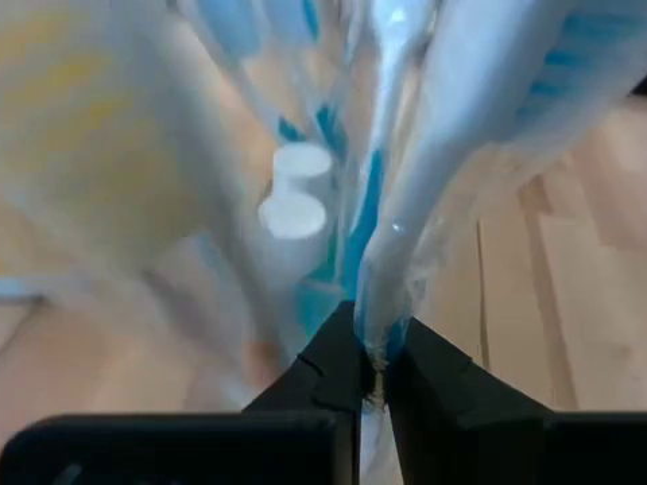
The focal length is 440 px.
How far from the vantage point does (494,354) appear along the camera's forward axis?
22.5 centimetres

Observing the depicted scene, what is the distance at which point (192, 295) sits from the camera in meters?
0.225

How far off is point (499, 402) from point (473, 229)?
25.3 cm

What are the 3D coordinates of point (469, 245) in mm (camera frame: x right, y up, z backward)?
(96, -2, -286)

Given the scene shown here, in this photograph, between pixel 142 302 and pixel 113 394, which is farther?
pixel 142 302

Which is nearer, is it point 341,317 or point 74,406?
point 341,317

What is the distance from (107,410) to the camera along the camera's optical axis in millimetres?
186

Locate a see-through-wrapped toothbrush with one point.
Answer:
(378, 321)

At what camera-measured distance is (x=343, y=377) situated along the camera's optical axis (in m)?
0.068

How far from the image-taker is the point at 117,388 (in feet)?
0.635

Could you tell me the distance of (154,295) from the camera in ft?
0.743

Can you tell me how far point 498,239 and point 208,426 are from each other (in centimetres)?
28.9

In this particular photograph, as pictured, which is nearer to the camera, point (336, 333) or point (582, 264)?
point (336, 333)

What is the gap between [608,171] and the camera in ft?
1.226

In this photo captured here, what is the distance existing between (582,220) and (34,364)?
35.2 cm

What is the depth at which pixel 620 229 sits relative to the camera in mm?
314

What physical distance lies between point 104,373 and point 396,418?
0.163m

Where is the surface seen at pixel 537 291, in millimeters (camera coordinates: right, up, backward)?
(130, -30, -262)
